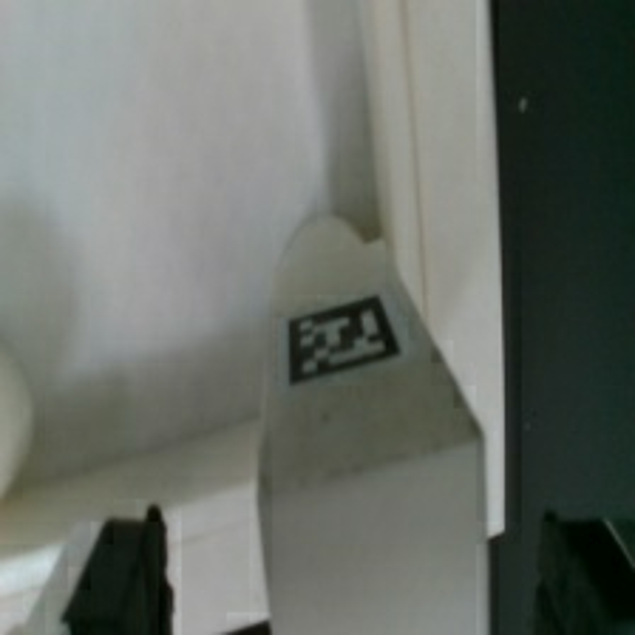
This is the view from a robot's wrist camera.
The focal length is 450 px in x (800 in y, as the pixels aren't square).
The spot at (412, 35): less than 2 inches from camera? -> no
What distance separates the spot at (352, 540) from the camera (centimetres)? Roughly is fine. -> It's 6 centimetres away.
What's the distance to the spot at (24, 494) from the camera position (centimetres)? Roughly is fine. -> It's 15 centimetres away.
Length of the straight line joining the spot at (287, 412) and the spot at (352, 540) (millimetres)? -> I'd say 17 millimetres.
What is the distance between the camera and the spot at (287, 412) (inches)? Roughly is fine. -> 3 inches.
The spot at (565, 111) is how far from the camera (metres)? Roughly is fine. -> That's 0.15 metres.
